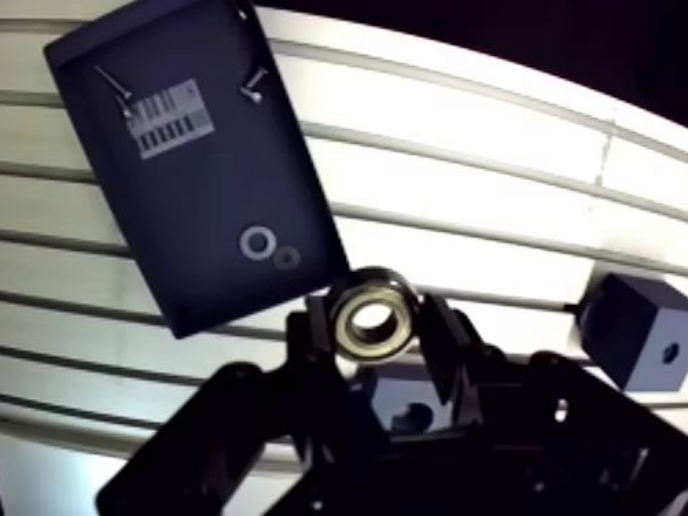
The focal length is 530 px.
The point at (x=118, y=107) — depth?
11.7 inches
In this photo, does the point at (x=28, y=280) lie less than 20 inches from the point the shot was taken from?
yep
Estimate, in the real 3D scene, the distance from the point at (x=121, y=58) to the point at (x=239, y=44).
2.9 inches
